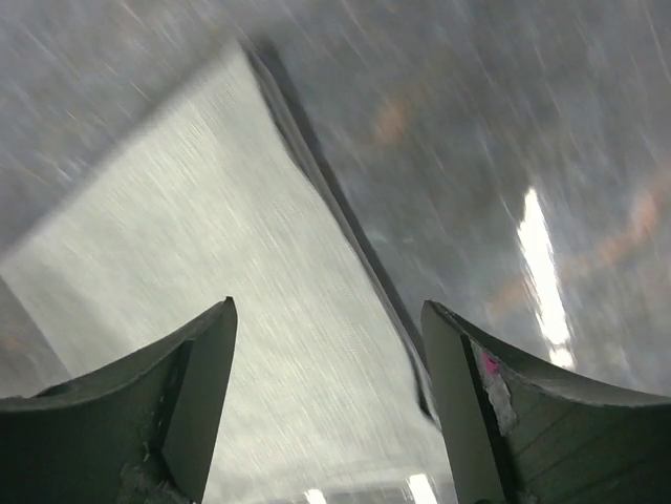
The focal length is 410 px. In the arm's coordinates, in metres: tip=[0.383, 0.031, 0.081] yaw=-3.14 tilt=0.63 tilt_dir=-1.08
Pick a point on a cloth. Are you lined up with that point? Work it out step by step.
Cloth: pixel (201, 214)
Spot straight below the gripper: (373, 253)
Offset right in the image: about -0.102 m
Offset up in the image: about 0.013 m
Image right, in the arm's axes = (cos(yaw), sin(yaw)) = (cos(-3.14), sin(-3.14)) = (-1.000, -0.002)
Image up, in the arm's axes = (-sin(yaw), cos(yaw)) = (0.002, -1.000)
Move = offset right * image right + offset up * image up = -0.102 * (-1.000, -0.002) + 0.013 * (0.002, -1.000) = (0.102, -0.013) m
Target = tip + move = (0.383, 0.031) + (0.102, -0.013) = (0.485, 0.018) m
Length of the move = sqrt(0.102^2 + (-0.013)^2) = 0.103 m
Lined up (within 0.02 m)? 0.103 >= 0.02, so no
